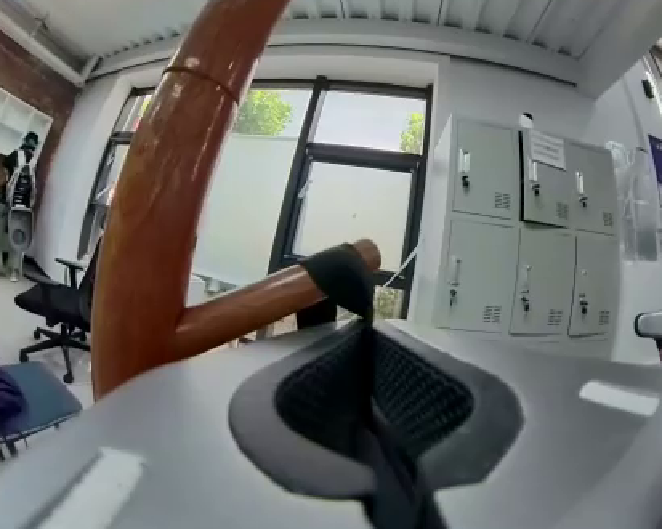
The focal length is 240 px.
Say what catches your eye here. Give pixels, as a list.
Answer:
- peg (252,302)

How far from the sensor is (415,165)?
1.533m

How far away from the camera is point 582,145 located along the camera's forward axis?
677 mm

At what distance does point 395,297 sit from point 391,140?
3.807ft

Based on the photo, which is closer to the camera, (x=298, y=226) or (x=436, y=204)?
(x=436, y=204)

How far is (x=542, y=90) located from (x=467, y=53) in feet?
2.196

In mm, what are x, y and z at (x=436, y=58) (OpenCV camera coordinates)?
(737, -1460, 1214)

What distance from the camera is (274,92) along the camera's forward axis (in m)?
1.801

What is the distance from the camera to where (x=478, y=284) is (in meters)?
0.821

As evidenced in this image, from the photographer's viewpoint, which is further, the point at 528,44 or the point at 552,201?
the point at 528,44

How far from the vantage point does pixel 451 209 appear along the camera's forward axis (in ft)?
2.741

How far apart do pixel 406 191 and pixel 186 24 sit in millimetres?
2561

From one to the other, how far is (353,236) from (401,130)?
2.970ft

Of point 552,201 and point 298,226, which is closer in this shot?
point 552,201

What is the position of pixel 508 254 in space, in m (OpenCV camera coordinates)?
(0.678, -0.009, 0.790)

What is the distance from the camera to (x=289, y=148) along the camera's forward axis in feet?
5.806

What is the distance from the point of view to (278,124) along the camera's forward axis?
1794 mm

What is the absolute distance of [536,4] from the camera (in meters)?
0.625
